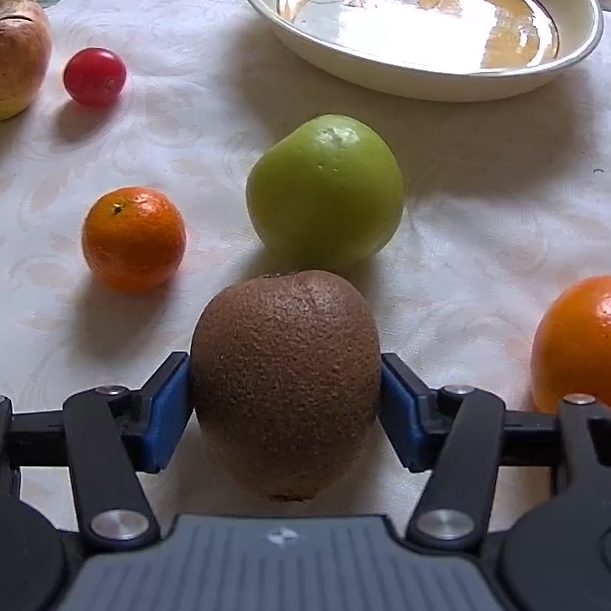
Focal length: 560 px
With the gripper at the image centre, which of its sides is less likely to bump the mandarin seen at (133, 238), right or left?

right

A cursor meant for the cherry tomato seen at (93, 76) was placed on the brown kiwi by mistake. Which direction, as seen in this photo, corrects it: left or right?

left

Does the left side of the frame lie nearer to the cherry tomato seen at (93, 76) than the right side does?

yes

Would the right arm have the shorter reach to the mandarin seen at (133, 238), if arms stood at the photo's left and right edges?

no

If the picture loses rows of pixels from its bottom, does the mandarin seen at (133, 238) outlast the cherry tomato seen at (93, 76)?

no

